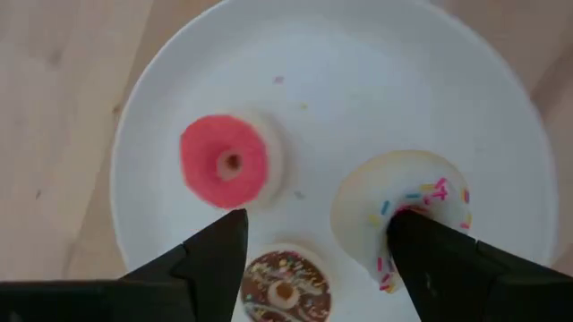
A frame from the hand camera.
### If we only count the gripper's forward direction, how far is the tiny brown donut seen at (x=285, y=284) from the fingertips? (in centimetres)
2.0

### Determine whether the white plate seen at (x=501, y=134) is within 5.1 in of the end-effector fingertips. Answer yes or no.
yes

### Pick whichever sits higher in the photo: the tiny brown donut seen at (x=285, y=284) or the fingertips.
the fingertips

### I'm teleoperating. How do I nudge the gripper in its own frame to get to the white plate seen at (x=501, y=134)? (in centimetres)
8.0 right / 2.6 up / 2.2 forward

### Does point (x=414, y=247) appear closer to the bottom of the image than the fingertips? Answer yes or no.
yes

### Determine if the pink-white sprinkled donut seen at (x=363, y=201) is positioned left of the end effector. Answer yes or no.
no

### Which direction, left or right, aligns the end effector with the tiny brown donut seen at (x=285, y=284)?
left

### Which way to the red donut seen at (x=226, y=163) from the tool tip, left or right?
left

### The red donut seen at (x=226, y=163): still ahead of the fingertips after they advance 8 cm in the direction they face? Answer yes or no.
no

